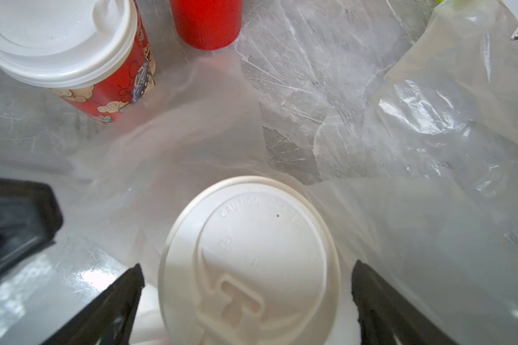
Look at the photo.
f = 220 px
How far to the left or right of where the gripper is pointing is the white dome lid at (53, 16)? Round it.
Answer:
11 centimeters to the left.
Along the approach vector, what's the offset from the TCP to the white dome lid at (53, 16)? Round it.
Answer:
Roughly 8 centimeters ahead of the tips.
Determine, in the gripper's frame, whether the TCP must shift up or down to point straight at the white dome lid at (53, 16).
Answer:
Shift up.
